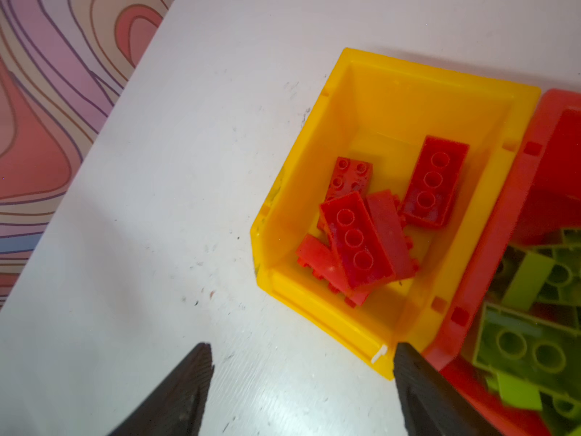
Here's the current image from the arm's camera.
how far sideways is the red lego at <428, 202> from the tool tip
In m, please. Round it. Right: 0.10 m
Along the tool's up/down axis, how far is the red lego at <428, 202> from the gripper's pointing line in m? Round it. Up: 0.01 m
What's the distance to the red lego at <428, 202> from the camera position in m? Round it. 0.19 m
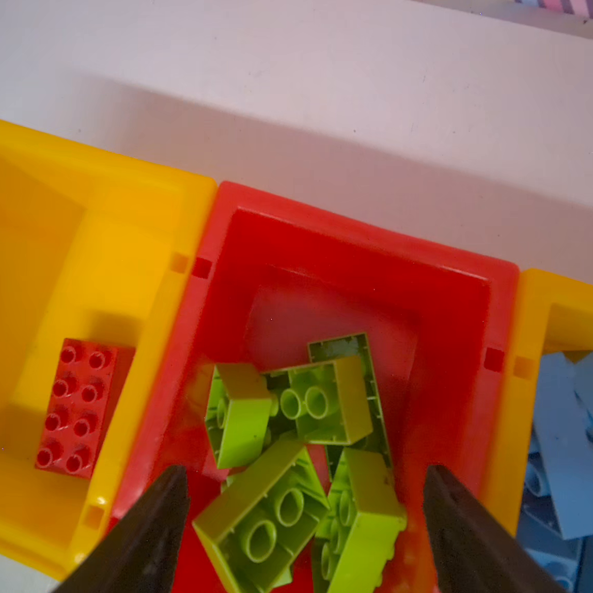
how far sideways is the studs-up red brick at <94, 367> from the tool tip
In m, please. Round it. Left: 0.11 m
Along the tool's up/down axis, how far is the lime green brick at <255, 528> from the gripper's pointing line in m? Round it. Down: 0.05 m
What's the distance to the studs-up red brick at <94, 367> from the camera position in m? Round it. 0.18 m
